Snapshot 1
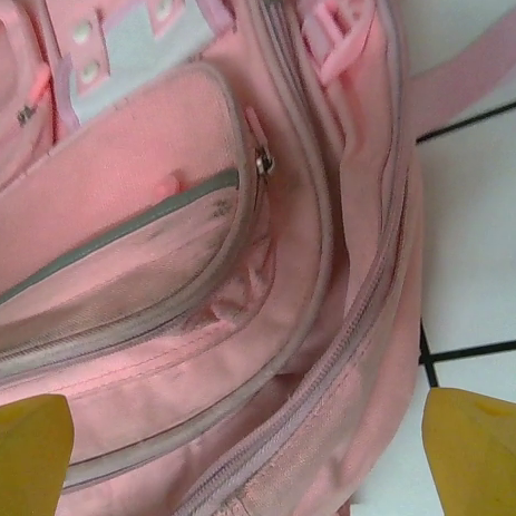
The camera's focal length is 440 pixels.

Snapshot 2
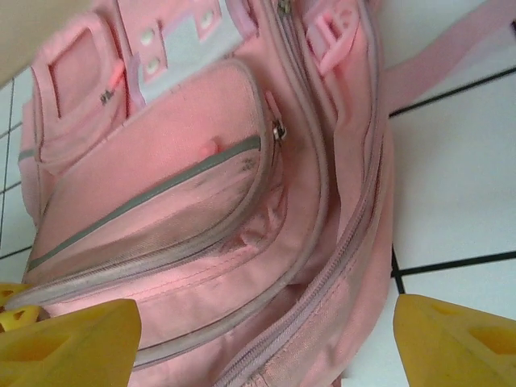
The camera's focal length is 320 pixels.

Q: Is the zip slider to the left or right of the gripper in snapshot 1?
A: Left
